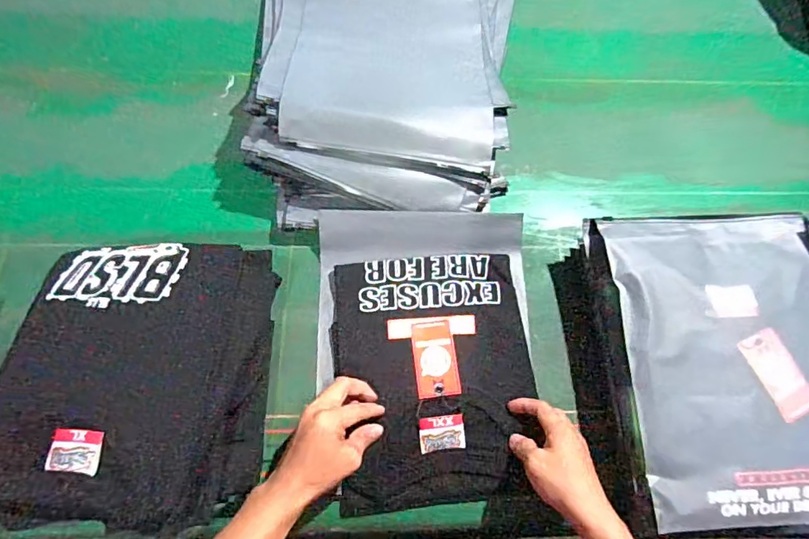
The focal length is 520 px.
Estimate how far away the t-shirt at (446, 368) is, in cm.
60.3
